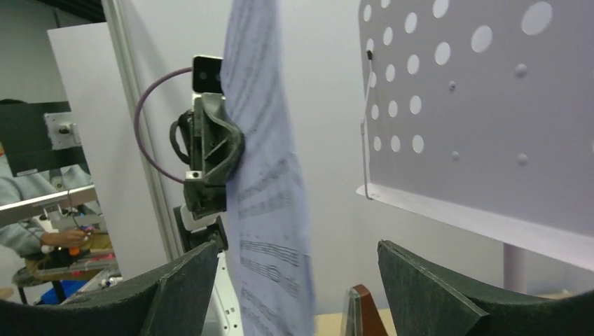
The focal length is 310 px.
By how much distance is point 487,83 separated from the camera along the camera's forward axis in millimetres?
240

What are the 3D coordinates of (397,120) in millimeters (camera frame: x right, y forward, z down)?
(113, 361, -61)

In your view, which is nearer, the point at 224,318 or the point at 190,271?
the point at 190,271

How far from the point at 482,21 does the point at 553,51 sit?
0.063 m

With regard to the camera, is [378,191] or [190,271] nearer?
[190,271]

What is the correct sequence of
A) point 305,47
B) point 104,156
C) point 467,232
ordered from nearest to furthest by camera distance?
point 305,47
point 467,232
point 104,156

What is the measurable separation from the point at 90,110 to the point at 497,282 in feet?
4.218

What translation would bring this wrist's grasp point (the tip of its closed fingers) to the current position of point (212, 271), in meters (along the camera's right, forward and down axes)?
(-0.037, -0.014, 0.008)

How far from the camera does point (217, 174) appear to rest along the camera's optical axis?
11.12 inches

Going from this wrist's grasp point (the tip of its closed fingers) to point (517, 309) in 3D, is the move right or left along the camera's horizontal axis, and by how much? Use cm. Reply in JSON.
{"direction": "right", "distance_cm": 4.1}

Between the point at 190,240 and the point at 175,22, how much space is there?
0.500 meters

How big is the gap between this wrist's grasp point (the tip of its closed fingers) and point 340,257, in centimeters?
71.9

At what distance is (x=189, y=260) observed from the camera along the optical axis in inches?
4.22

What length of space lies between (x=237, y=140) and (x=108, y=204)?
0.973 m

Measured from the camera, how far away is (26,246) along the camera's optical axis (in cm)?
154.9

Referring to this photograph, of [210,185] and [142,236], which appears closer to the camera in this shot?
[210,185]

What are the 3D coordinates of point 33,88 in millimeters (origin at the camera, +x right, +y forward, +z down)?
(-2878, 3222, -892)

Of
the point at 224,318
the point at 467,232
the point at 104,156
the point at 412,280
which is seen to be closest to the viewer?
the point at 412,280

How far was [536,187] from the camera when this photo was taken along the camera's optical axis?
0.704 ft

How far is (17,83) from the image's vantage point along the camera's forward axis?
10.210ft

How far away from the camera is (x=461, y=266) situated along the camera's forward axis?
80.7 centimetres

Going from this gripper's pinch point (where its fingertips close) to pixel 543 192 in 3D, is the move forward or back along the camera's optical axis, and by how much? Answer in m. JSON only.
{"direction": "forward", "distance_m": 0.063}

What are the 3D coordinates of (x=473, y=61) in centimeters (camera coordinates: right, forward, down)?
(14.2, 24.9, -9.1)

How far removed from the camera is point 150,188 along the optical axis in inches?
30.46

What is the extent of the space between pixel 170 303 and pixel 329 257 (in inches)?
30.58

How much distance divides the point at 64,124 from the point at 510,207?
124.6 centimetres

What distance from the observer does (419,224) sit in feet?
2.590
